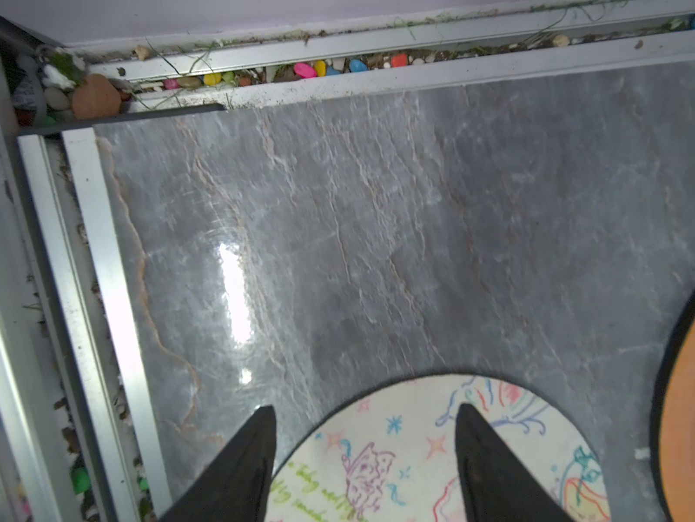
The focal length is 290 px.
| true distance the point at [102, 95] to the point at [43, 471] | 163 millimeters |
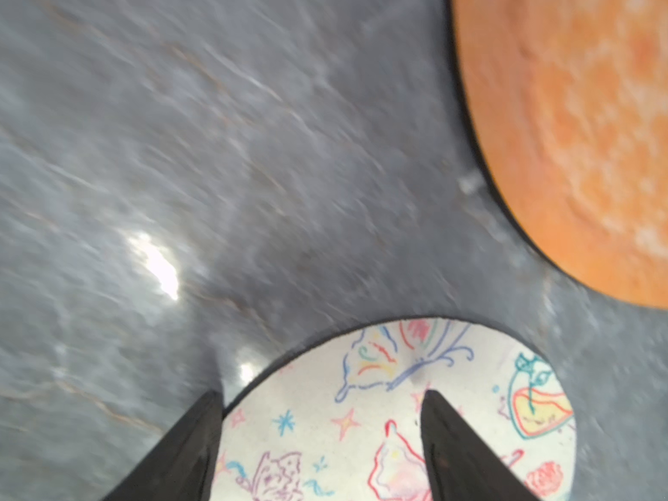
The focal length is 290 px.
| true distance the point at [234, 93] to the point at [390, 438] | 120 millimeters |
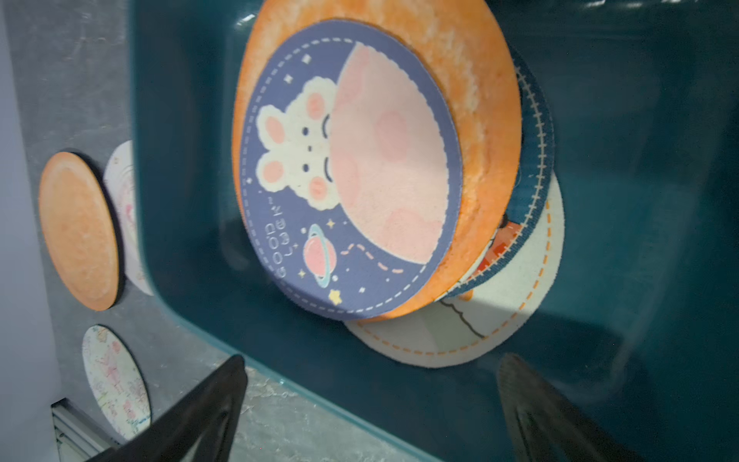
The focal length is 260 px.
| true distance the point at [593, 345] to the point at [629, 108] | 126 millimeters |
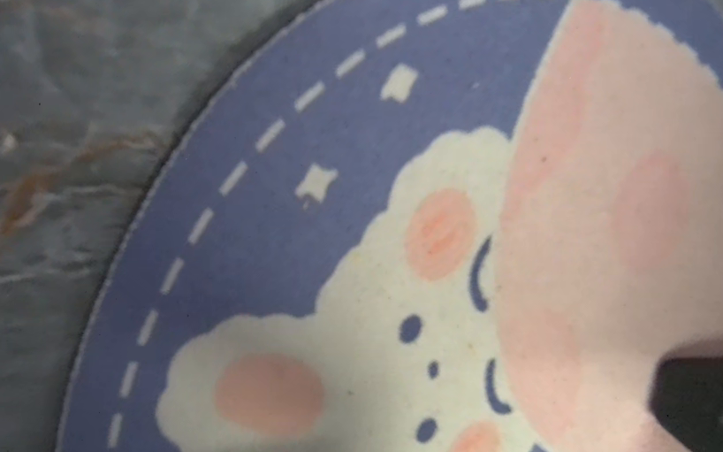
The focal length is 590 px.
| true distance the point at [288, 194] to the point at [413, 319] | 34 millimeters |
